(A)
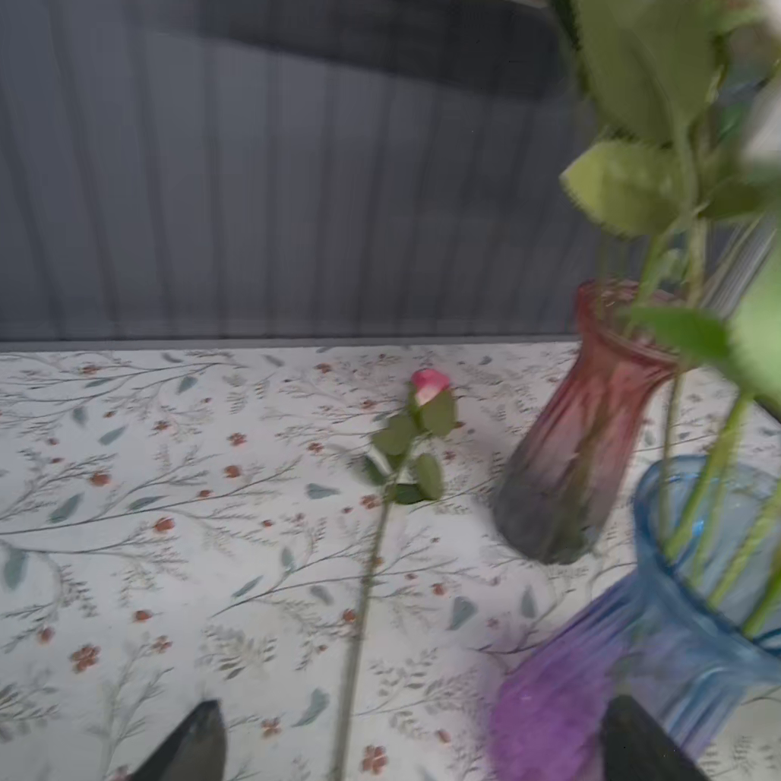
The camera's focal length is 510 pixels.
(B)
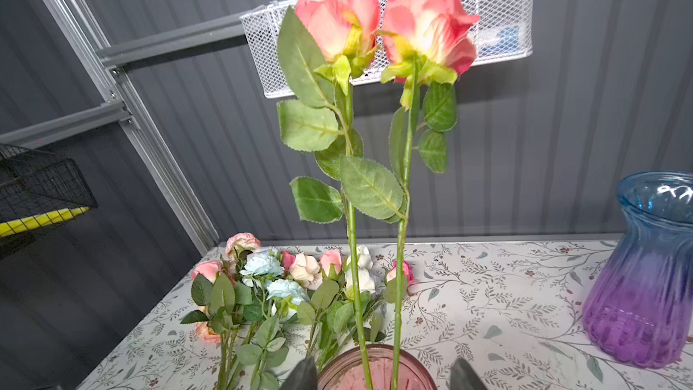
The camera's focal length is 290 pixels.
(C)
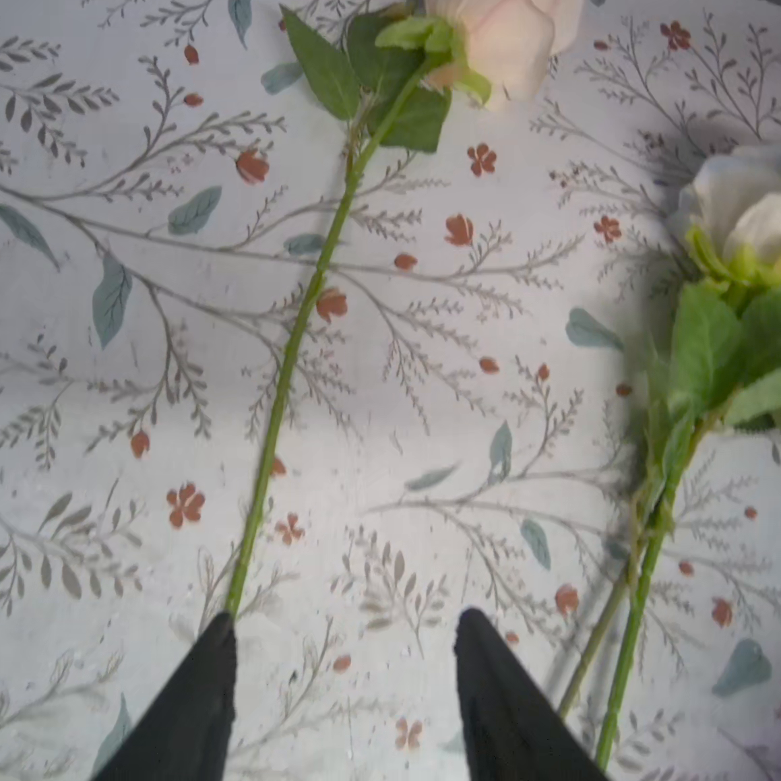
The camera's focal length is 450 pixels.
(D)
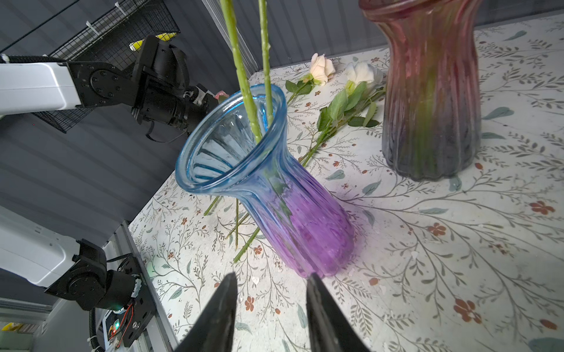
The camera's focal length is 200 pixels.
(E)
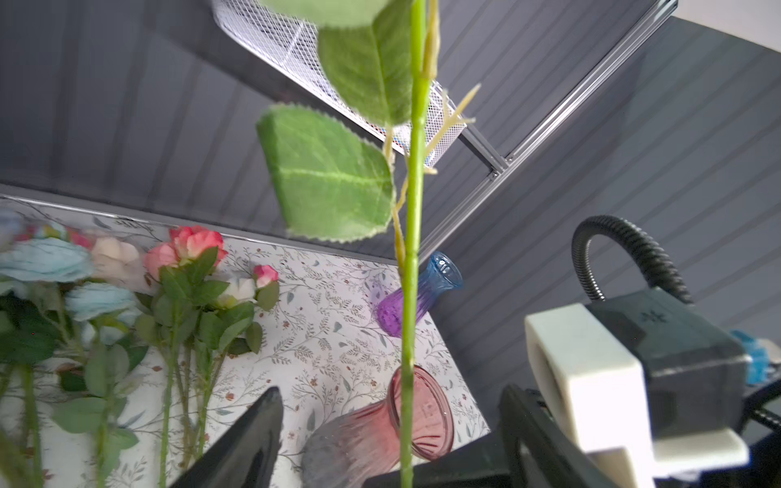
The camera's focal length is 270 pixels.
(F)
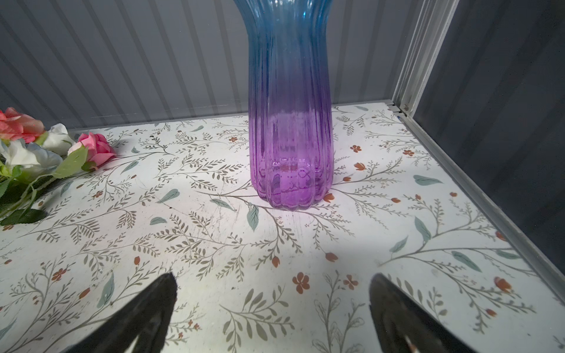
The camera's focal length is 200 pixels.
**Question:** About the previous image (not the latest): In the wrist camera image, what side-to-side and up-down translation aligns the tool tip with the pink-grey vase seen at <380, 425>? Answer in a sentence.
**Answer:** Go 0.9 centimeters to the left and 22.8 centimeters down.

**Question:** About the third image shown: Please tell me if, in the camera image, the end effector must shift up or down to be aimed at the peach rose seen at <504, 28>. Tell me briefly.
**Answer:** Up from the camera's view.

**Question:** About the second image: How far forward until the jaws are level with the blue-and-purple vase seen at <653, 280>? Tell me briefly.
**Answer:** 18.6 centimeters or so.

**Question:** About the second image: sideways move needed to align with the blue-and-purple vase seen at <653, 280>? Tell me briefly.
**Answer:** Should be 30.3 centimeters to the right.

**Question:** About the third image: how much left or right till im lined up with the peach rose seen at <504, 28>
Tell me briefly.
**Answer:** Something like 7.5 centimeters to the right.

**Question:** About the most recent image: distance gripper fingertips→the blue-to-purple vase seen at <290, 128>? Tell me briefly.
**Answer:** roughly 12.5 centimeters

